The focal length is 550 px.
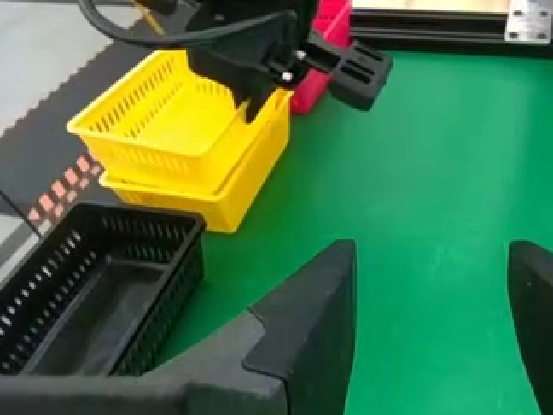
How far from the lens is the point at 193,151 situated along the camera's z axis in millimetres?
416

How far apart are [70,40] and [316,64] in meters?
2.660

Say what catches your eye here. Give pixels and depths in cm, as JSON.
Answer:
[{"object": "yellow basket", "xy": [168, 120], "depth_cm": 53.4}]

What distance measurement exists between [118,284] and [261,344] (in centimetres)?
41.0

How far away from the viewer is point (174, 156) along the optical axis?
421 mm

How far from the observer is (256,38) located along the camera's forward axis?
0.332m

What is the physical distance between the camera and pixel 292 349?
6.8cm

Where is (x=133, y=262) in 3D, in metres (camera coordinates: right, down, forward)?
(-0.110, 0.043, 0.470)

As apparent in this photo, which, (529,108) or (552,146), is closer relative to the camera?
(552,146)

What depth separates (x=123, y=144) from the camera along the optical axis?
0.435 m

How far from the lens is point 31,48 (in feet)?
9.094

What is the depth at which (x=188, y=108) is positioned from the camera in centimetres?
55.1

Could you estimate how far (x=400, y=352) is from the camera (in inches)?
14.26

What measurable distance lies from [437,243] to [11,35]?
2998mm

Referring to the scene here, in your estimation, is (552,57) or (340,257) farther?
(552,57)

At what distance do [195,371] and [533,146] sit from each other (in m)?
0.480

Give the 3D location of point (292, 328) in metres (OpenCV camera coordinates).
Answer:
(0.002, 0.016, 0.073)

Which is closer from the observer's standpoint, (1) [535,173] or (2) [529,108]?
(1) [535,173]
